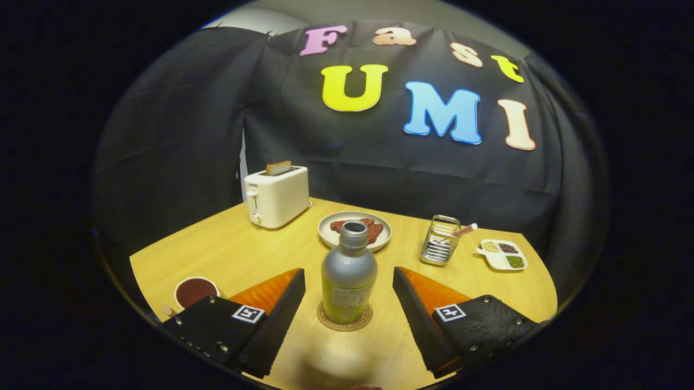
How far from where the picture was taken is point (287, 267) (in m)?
0.340

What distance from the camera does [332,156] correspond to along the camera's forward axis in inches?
29.66

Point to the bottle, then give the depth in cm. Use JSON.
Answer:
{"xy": [348, 276], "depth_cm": 15.2}

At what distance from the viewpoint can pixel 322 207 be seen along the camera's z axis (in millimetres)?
648

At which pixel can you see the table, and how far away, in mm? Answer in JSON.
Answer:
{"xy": [227, 249], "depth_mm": 368}

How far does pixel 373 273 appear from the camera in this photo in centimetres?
16.3

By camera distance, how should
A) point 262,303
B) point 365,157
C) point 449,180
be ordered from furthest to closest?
1. point 365,157
2. point 449,180
3. point 262,303

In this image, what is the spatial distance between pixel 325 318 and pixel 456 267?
312 millimetres

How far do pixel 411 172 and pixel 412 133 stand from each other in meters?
0.175

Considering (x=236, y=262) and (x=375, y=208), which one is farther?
(x=375, y=208)

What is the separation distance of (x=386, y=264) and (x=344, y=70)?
0.874 meters

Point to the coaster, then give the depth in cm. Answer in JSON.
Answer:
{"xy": [345, 326], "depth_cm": 20.3}

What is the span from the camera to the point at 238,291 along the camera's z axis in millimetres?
253

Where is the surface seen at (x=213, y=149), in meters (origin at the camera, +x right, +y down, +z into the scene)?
(-0.749, -0.329, 0.717)

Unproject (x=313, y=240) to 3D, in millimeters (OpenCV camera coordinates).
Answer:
(-97, 114, 447)

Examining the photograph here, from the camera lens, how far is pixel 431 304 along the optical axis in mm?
81

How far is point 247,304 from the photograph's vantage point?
0.075 m

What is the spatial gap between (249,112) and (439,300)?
1.244 meters

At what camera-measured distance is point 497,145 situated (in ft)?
1.553

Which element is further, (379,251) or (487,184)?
(487,184)

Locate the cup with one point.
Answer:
[196,291]
